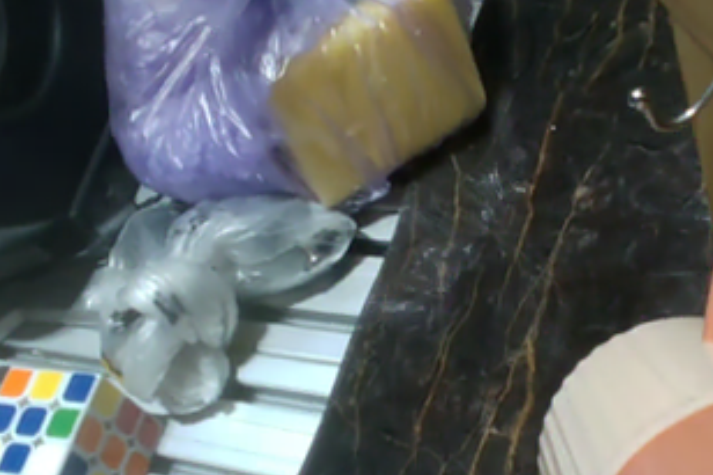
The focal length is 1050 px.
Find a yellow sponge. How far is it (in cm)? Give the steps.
Location: (383, 96)
Edges: (285, 137), (463, 29)
Size in the image = √((463 - 285)² + (137 - 29)²) = 208 px
Real size ≈ 10.1 cm
Depth = focal length × real size / size in the image = 1050 × 10.1 / 208 = 51.0 cm
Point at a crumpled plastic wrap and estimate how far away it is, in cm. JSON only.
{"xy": [186, 300], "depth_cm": 48.6}
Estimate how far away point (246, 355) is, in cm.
52.5
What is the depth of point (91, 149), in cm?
57.7
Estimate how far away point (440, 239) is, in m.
0.514
